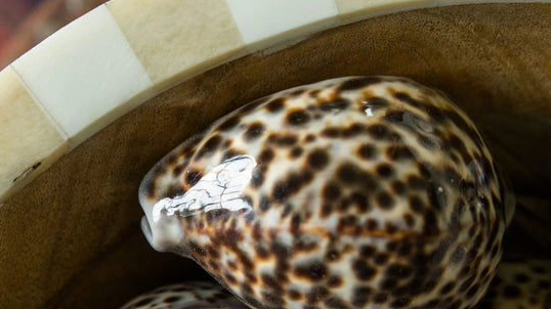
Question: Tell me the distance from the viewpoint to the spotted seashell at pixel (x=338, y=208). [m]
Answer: Relative to the camera, the spotted seashell at pixel (x=338, y=208) sits at a depth of 0.307 metres.

